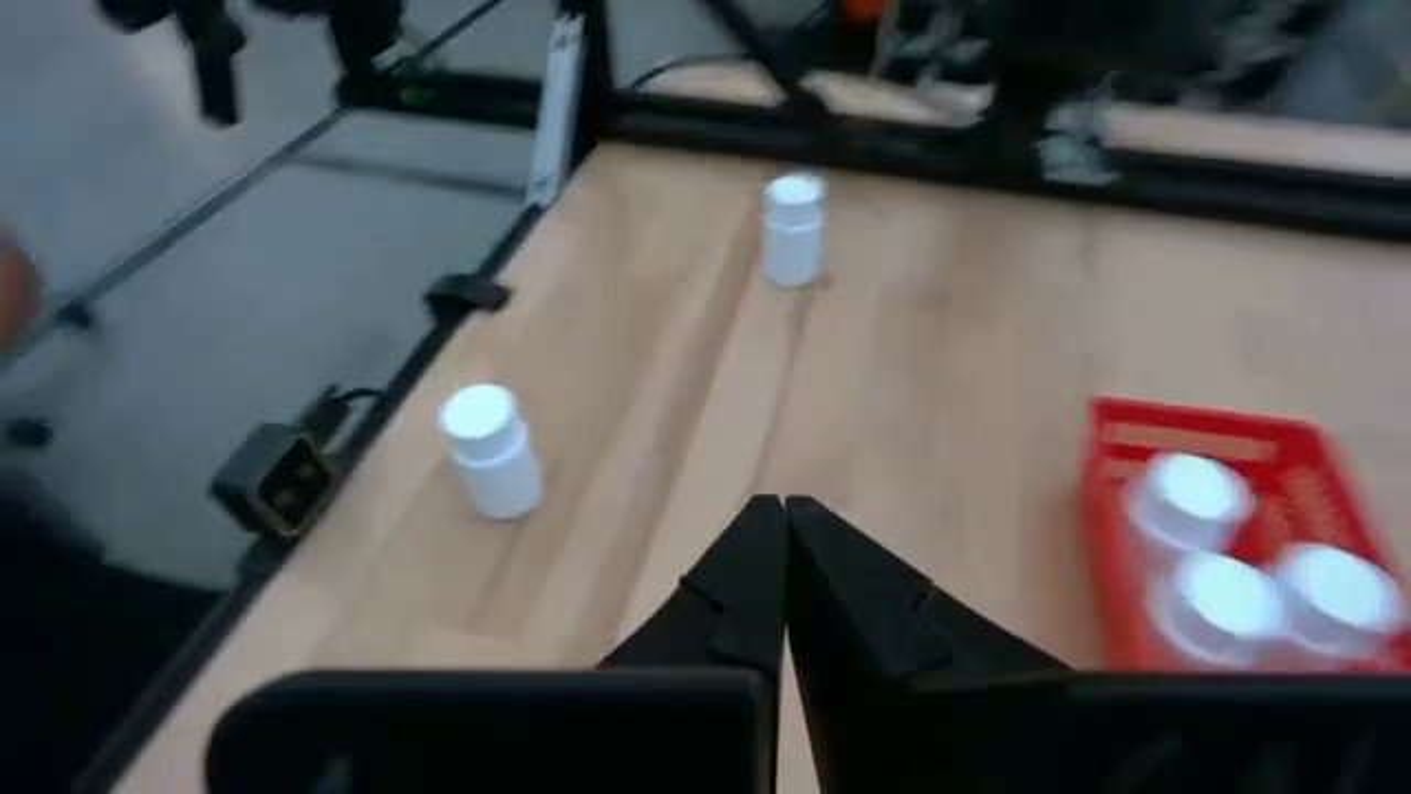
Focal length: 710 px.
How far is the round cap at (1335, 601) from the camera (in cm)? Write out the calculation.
True span ≈ 4.0 cm
Edges: (1312, 650), (1357, 559)
Apparent span = √((1357 - 1312)² + (650 - 559)²) = 102 px
Depth = focal length · true span / apparent span = 710 · 4.0 / 102 = 27.8 cm
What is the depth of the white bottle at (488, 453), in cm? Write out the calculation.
True span ≈ 3.8 cm
Edges: (457, 465), (530, 439)
Apparent span = √((530 - 457)² + (465 - 439)²) = 77 px
Depth = focal length · true span / apparent span = 710 · 3.8 / 77 = 35.0 cm
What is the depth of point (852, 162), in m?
0.615
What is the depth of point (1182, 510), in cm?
30.2
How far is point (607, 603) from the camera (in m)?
0.358
